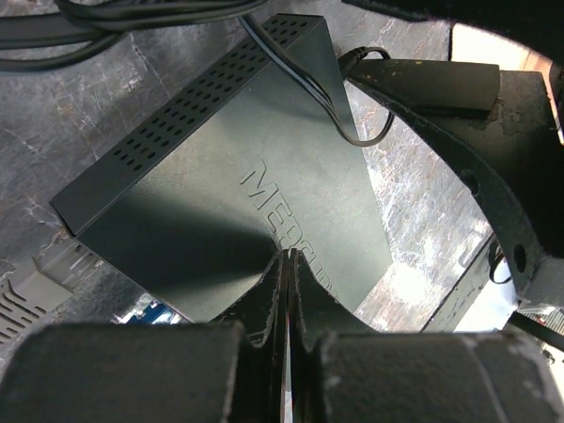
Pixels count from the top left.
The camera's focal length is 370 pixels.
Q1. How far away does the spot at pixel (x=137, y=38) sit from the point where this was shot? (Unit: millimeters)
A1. Around 107 mm.

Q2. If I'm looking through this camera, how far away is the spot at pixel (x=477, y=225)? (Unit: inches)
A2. Around 17 in.

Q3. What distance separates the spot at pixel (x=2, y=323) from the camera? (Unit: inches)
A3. Around 4 in.

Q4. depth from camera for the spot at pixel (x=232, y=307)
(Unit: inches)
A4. Around 4 in.

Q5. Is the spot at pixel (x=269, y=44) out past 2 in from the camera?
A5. Yes.

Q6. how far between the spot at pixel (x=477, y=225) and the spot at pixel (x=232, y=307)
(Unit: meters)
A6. Around 0.41 m.

